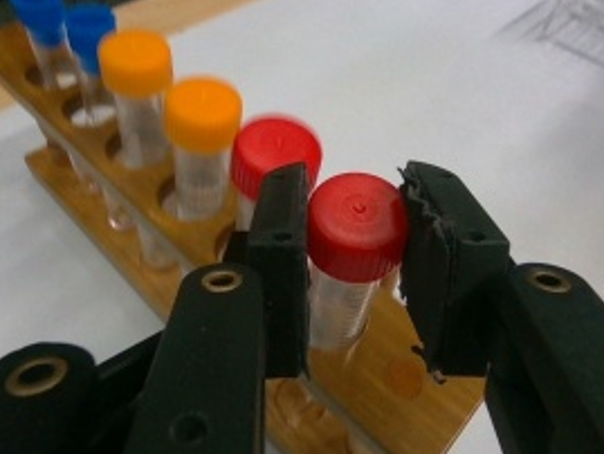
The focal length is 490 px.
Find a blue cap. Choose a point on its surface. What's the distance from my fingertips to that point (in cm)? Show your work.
Where the fingertips would meet: at (351, 221), depth ≈ 11.4 cm
Blue cap: at (90, 16), depth ≈ 16.0 cm
Ahead = object depth − fingertip depth = 16.0 − 11.4 = 4.6 cm
Right of the fingertips ≈ -8.2 cm
Down from the fingertips ≈ -6.4 cm
Straight-line distance = √(ahead² + right² + down²) = √(4.6² + (-8.2)² + (-6.4)²) = 11.4 cm
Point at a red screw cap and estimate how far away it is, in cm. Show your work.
Location: (358, 225)
Opposite edges: (358, 174), (358, 282)
Size in the image = 282 − 174 = 108 px
Real size ≈ 2.2 cm
Depth = focal length × real size / size in the image = 490 × 2.2 / 108 = 10.0 cm
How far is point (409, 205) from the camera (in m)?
0.093
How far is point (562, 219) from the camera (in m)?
0.278
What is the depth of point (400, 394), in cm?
12.2
